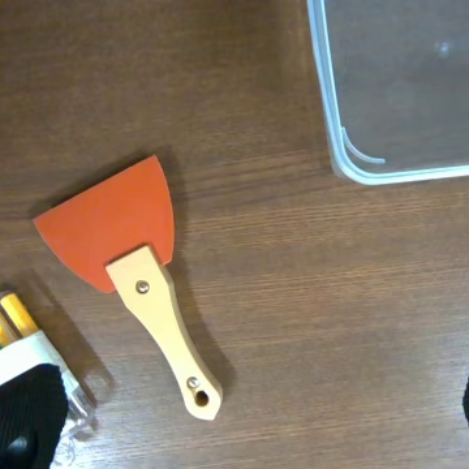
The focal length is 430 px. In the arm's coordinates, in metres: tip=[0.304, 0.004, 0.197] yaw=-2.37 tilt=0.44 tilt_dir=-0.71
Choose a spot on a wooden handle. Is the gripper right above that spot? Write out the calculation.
Wooden handle: at (141, 278)
Spot straight below the gripper: (280, 277)
Offset right in the picture ≈ -0.095 m
Offset up in the picture ≈ 0.000 m
Picture right, in the arm's axes = (cos(yaw), sin(yaw)) = (cos(-2.37), sin(-2.37)) = (-0.717, -0.697)
Picture up, in the arm's axes = (-sin(yaw), cos(yaw)) = (0.697, -0.717)
Move = offset right · picture right + offset up · picture up = -0.095 · (-0.717, -0.697) + 0.000 · (0.697, -0.717) = (0.068, 0.066) m
New position = tip + move = (0.304, 0.004) + (0.068, 0.066) = (0.372, 0.070) m
Length of the move = √(0.068² + 0.066²) = 0.095 m
Lined up (within 0.02 m)? 0.095 ≥ 0.02, so no
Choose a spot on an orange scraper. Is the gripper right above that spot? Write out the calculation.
Orange scraper: at (106, 232)
Spot straight below the gripper: (280, 277)
Offset right in the picture ≈ -0.119 m
Offset up in the picture ≈ 0.031 m
Picture right, in the arm's axes = (cos(yaw), sin(yaw)) = (cos(-2.37), sin(-2.37)) = (-0.717, -0.697)
Picture up, in the arm's axes = (-sin(yaw), cos(yaw)) = (0.697, -0.717)
Move = offset right · picture right + offset up · picture up = -0.119 · (-0.717, -0.697) + 0.031 · (0.697, -0.717) = (0.107, 0.061) m
New position = tip + move = (0.304, 0.004) + (0.107, 0.061) = (0.411, 0.065) m
Length of the move = √(0.107² + 0.061²) = 0.123 m
Lined up (within 0.02 m)? 0.123 ≥ 0.02, so no
